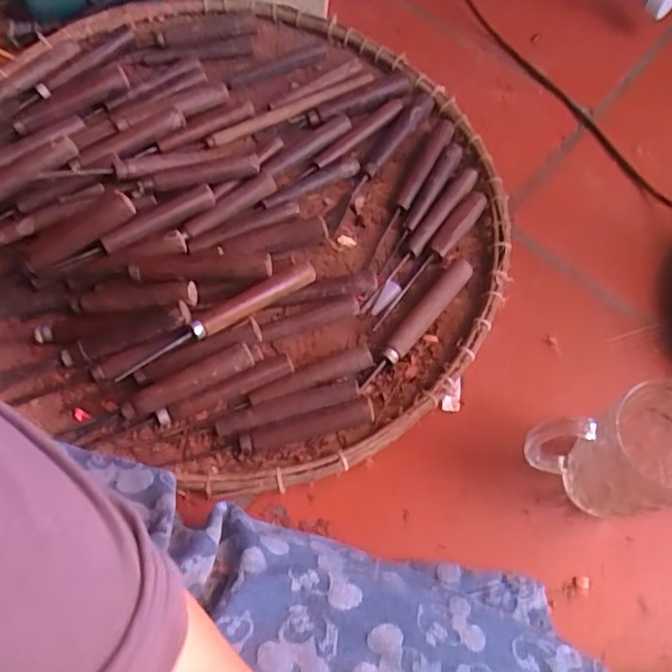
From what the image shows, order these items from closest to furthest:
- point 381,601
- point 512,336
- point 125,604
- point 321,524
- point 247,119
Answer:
point 125,604 < point 381,601 < point 321,524 < point 512,336 < point 247,119

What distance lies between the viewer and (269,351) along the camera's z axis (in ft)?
1.742

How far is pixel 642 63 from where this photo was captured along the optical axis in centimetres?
69.4

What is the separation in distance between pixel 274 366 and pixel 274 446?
0.221 feet

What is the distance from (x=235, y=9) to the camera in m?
0.658

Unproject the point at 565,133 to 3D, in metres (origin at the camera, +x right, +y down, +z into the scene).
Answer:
(0.236, -0.207, 0.653)

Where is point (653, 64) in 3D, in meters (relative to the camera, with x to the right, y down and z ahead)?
(0.343, -0.291, 0.690)

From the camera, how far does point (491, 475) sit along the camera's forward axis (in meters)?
0.491

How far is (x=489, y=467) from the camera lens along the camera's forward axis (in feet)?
1.620

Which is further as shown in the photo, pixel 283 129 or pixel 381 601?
pixel 283 129

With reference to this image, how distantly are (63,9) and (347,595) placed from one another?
0.636 meters

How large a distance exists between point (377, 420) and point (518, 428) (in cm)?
11.7

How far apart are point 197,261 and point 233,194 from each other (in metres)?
0.095

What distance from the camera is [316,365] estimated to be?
0.512 metres

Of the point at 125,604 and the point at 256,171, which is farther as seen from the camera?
the point at 256,171

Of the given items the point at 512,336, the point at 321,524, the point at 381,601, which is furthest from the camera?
the point at 512,336

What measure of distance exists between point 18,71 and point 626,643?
2.362 feet

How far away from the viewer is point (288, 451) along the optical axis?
0.485m

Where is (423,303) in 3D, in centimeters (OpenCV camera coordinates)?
(7.6, -2.7, 54.0)

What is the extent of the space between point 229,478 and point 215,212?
240 mm

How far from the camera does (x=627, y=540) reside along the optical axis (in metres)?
0.463

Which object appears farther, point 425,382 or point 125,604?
point 425,382

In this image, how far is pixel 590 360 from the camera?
1.778ft
